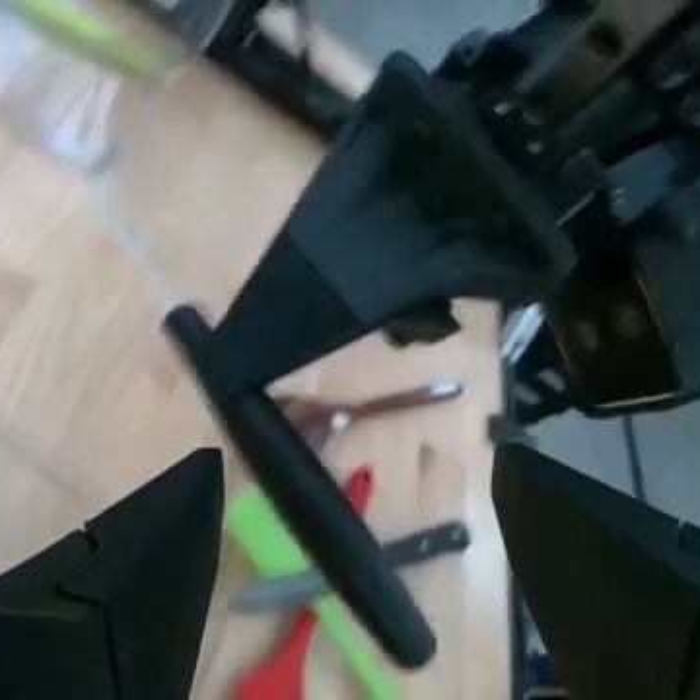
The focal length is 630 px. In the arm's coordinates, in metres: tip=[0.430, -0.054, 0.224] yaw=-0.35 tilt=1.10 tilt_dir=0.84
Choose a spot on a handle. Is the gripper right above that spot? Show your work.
Handle: pixel (331, 531)
Where the gripper would land: (12, 661)
Offset right in the image ≈ 0.018 m
Offset up in the image ≈ 0.001 m
Image right, in the arm's axes = (cos(yaw), sin(yaw)) = (cos(-0.35), sin(-0.35)) = (0.939, -0.343)
Image up, in the arm's axes = (-sin(yaw), cos(yaw)) = (0.343, 0.939)
Move = offset right · image right + offset up · image up = 0.018 · (0.939, -0.343) + 0.001 · (0.343, 0.939) = (0.017, -0.005) m
Target = tip + move = (0.430, -0.054) + (0.017, -0.005) = (0.447, -0.059) m
Distance to move = √(0.017² + (-0.005)²) = 0.018 m
Lined up (within 0.02 m)? 0.018 < 0.02, so yes
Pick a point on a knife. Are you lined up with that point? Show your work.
Knife: pixel (286, 592)
Where the gripper would land: (12, 661)
Offset right in the image ≈ 0.113 m
Offset up in the image ≈ 0.039 m
Image right, in the arm's axes = (cos(yaw), sin(yaw)) = (cos(-0.35), sin(-0.35)) = (0.939, -0.343)
Image up, in the arm's axes = (-sin(yaw), cos(yaw)) = (0.343, 0.939)
Move = offset right · image right + offset up · image up = 0.113 · (0.939, -0.343) + 0.039 · (0.343, 0.939) = (0.119, -0.002) m
Target = tip + move = (0.430, -0.054) + (0.119, -0.002) = (0.549, -0.056) m
Distance to move = √(0.119² + (-0.002)²) = 0.119 m
Lined up (within 0.02 m)? 0.119 ≥ 0.02, so no
